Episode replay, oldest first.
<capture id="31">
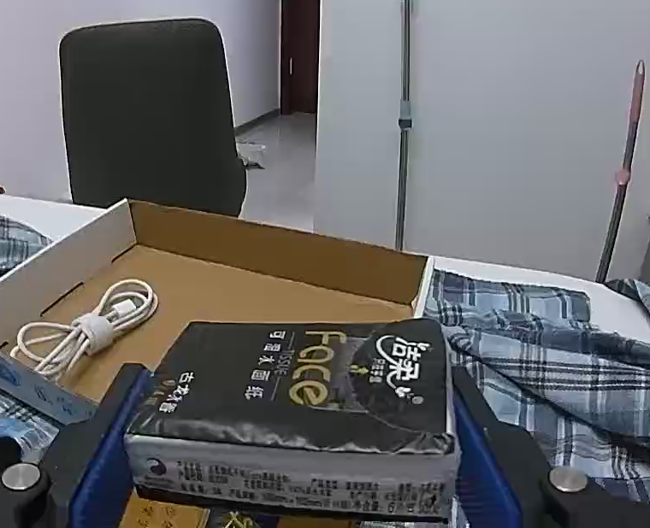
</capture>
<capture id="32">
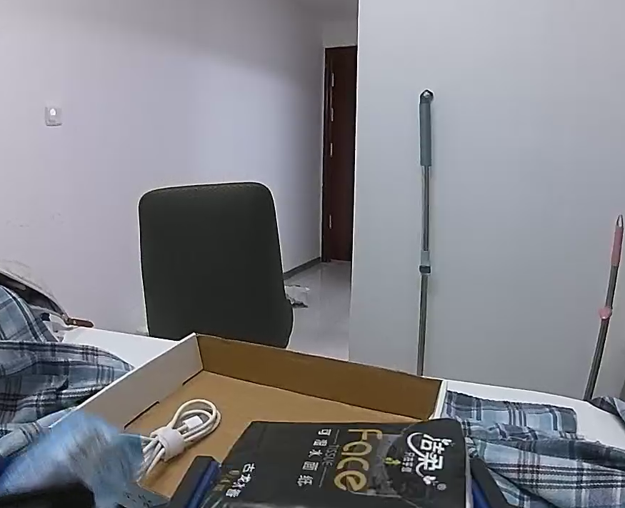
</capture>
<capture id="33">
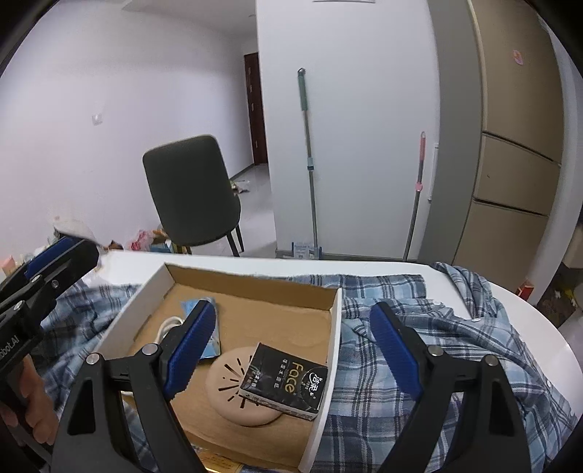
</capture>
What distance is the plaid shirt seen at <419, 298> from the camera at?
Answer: 26 cm.
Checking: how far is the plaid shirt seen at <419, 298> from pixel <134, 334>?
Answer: 38 cm.
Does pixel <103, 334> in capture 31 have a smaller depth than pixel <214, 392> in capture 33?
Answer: No.
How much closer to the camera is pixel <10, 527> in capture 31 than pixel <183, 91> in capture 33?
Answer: 185 cm.
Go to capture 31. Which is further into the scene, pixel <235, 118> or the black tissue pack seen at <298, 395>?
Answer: Pixel <235, 118>.
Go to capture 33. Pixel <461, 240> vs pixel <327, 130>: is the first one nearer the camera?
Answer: Yes.
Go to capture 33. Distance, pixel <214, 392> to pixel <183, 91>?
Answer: 281 cm.
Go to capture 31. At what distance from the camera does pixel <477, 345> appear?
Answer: 32 cm.
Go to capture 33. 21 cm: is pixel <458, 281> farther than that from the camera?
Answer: Yes.
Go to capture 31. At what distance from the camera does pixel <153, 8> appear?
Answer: 248 cm.
